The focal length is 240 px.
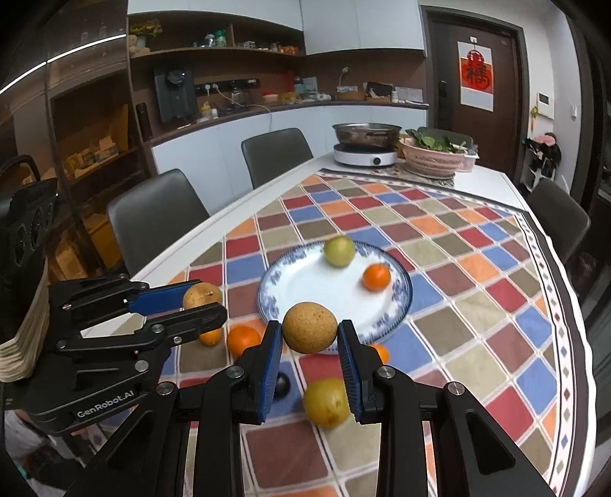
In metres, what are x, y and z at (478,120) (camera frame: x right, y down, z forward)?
(1.606, -1.237, 1.556)

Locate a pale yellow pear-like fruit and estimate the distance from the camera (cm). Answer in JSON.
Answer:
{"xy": [326, 402], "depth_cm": 17.0}

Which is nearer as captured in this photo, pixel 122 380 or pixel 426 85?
pixel 122 380

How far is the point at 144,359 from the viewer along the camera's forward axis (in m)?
0.081

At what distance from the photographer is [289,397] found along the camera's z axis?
0.216 metres

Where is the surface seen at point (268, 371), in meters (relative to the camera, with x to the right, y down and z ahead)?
(-0.014, 0.046, 0.081)

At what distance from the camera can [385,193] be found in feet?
2.024

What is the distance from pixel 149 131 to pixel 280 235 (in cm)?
107.6

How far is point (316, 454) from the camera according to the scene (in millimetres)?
161

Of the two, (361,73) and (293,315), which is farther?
(361,73)

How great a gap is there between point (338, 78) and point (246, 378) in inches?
97.81

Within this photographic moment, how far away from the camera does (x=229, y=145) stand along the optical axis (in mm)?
1172

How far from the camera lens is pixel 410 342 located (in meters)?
0.252

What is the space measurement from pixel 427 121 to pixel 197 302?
2051mm

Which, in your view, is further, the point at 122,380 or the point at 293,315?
the point at 293,315

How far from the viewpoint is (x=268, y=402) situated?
0.240ft

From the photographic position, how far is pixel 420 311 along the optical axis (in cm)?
28.8

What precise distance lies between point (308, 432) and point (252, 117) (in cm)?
146.8
